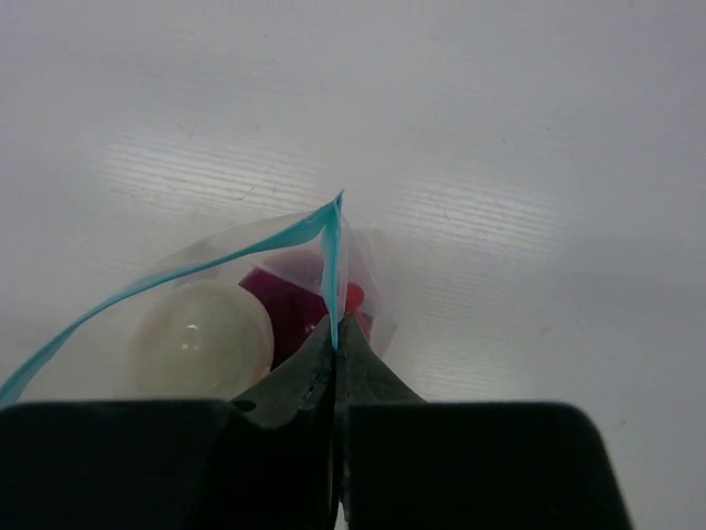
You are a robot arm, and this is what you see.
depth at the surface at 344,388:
8.5 centimeters.
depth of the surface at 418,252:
27.1 centimeters.
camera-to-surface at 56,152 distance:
26.3 centimeters.
